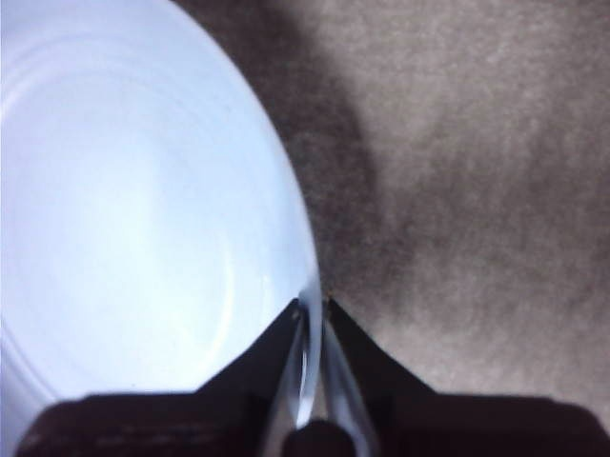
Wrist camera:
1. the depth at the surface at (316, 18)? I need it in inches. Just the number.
4.9
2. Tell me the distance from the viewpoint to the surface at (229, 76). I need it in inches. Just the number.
5.2
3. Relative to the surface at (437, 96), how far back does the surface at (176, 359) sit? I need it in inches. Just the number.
1.7
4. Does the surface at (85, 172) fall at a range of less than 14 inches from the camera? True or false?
True.
